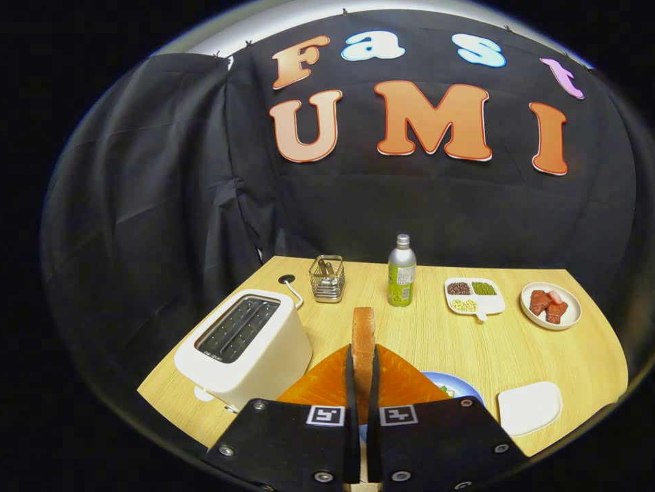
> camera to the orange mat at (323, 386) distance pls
87 millimetres
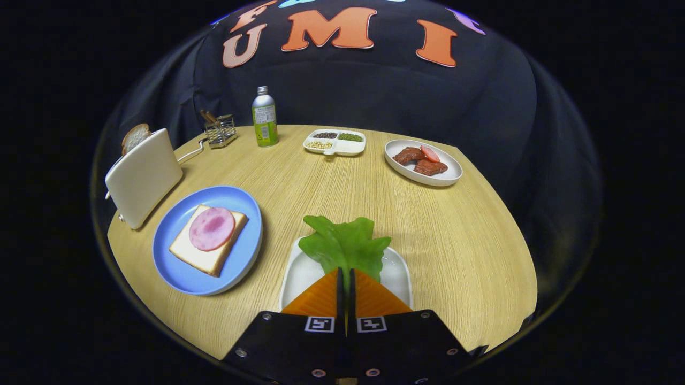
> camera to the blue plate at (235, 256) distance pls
177 millimetres
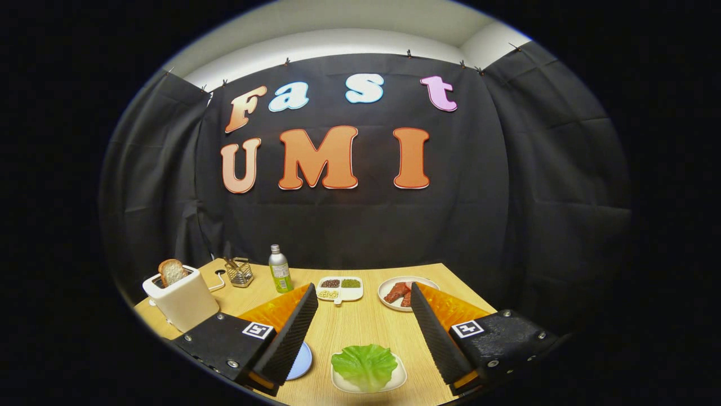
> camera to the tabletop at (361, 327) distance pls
385 millimetres
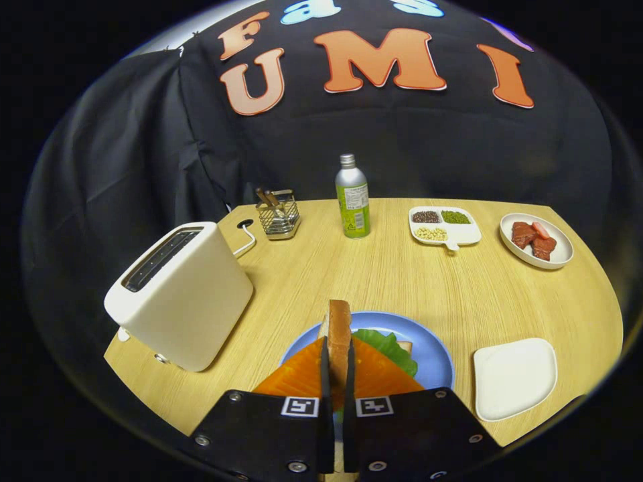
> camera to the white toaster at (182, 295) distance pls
222 millimetres
